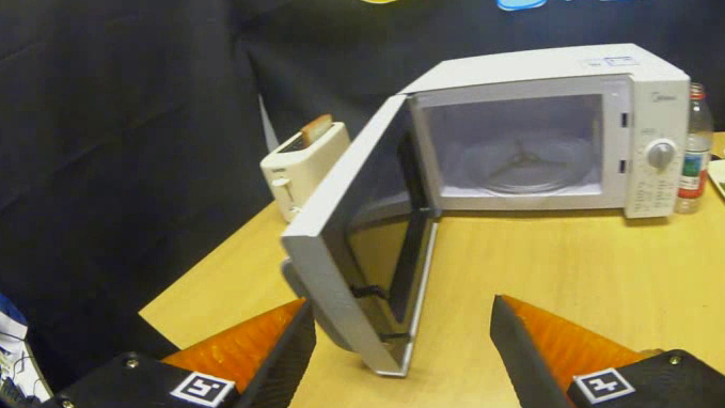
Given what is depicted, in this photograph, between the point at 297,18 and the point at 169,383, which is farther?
the point at 297,18

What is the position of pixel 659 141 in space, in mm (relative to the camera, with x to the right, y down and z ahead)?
(359, -77, 307)

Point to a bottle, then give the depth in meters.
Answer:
(695, 150), 0.305 meters

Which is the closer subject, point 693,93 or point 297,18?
point 693,93

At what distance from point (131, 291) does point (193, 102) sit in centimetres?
68.6

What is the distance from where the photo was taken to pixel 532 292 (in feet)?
1.24

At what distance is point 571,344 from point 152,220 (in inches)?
41.98

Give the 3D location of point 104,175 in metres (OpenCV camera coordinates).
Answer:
(-0.721, -0.061, 0.771)

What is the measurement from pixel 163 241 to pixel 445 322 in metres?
0.89

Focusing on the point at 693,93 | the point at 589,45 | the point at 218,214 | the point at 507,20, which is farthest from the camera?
the point at 218,214

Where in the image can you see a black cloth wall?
(84, 91)

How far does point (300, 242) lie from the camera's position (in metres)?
0.21

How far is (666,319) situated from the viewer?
0.25 metres

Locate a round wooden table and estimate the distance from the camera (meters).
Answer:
(673, 293), 0.270 meters

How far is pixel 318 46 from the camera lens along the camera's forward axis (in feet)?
3.02

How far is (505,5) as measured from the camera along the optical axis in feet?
1.95

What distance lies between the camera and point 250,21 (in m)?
0.98

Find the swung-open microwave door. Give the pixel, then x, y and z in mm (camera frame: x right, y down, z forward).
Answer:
(352, 246), at (-7, 35, 253)

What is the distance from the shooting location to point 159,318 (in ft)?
1.80

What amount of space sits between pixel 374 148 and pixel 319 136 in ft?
1.30

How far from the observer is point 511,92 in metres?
0.39
